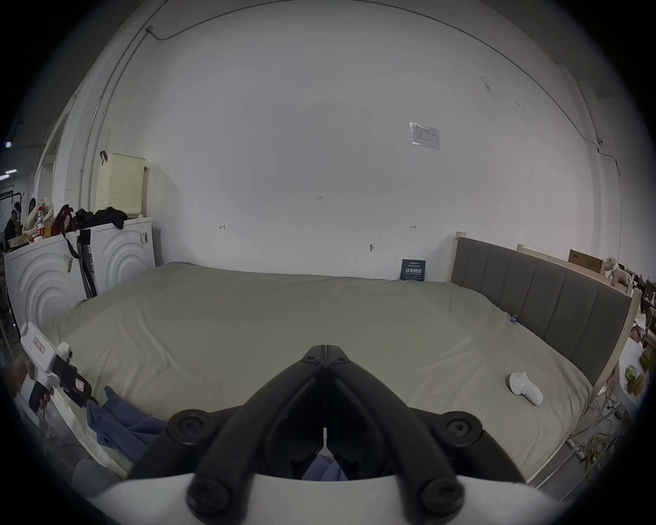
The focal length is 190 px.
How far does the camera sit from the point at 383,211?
113.8 centimetres

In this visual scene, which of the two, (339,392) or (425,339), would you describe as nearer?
(339,392)

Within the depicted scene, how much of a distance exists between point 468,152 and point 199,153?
6.311ft

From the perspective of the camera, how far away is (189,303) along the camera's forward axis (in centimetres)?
63.6

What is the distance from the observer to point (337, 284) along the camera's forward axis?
100.9 centimetres

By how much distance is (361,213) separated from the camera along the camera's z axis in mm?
1142

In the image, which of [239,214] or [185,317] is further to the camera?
[239,214]

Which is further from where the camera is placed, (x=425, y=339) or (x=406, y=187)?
(x=406, y=187)

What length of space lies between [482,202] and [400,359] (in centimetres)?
135.0

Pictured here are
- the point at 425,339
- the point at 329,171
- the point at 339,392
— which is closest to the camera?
the point at 339,392

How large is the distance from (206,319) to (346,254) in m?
0.860

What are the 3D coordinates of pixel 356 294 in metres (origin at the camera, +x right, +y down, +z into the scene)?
(0.133, 0.148, 0.894)

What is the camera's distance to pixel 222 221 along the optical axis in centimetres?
114.4

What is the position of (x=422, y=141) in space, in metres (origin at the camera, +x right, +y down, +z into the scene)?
(0.623, -0.800, 1.024)

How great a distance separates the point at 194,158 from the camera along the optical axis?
3.385ft

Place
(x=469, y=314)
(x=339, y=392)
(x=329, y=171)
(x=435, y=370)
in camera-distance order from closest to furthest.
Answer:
(x=339, y=392) → (x=435, y=370) → (x=469, y=314) → (x=329, y=171)

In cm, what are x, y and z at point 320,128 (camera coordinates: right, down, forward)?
(-4.9, -82.7, 101.5)

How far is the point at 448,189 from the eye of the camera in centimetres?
109.3

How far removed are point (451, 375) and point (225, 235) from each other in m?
1.353

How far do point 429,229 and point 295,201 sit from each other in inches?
34.61

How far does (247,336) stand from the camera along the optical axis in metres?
0.513

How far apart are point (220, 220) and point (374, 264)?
1048mm

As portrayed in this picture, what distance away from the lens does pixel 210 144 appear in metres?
1.013
